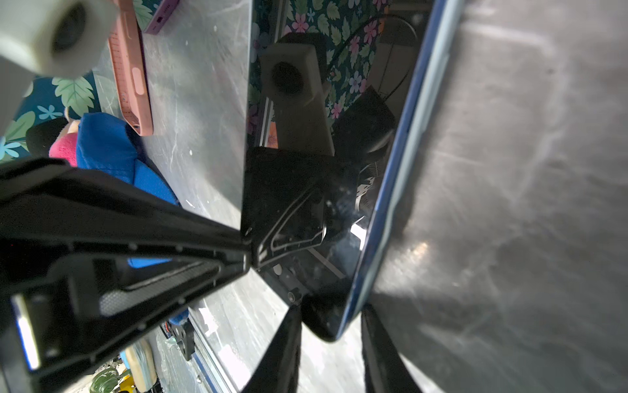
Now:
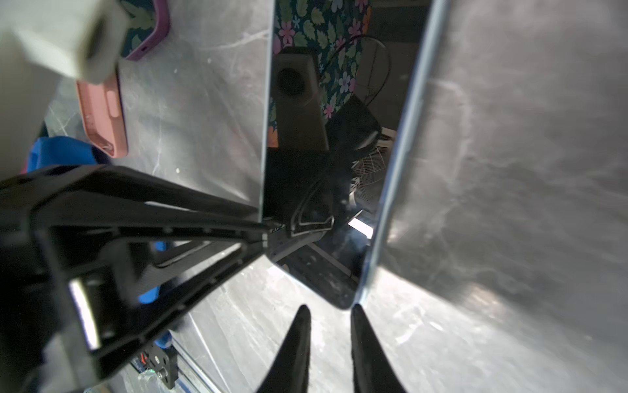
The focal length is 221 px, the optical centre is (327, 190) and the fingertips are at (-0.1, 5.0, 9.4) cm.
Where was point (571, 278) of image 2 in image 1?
out of view
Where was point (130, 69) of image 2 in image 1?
[151, 44]
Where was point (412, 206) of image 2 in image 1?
[446, 227]
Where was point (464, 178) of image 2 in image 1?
[540, 196]
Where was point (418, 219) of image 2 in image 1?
[454, 247]
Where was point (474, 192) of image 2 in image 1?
[556, 220]
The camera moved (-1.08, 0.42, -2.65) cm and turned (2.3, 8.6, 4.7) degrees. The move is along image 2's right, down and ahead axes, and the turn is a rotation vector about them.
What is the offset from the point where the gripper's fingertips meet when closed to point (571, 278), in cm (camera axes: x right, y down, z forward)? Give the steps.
Match in image 1: out of view, so can't triangulate
Estimated depth ≈ 7.8 cm
Right of the camera ≈ 8.6 cm
Down from the camera ≈ 2.9 cm
From the fingertips = (right, down, depth) - fingertips = (8.6, 2.9, 7.8) - (-0.1, 5.0, 9.4) = (8.7, -2.1, -1.6) cm
Between the fingers? no
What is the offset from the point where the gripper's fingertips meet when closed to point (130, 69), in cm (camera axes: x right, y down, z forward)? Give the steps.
Match in image 1: (151, 44)
Lens distortion: small
Corrected for the turn = (151, 44) rotated by (-2.3, -8.6, -4.7) degrees = (82, 54)
Shift in x = 82 - 130 = -48 px
Pixels from centre = 82 - 327 = -245 px
Depth = (focal length * move right - pixels from centre * move ahead) / shift = (221 * (-1.08) - (-245) * (-2.65)) / (-48) = (-238.68 - 649.25) / (-48) = -887.93 / (-48) = 18.5 cm
Right of the camera ≈ -16.6 cm
Down from the camera ≈ -9.5 cm
From the fingertips = (right, down, depth) - fingertips = (-16.6, -9.5, 18.5) - (-0.1, 5.0, 9.4) = (-16.5, -14.5, 9.1) cm
Between the fingers? no
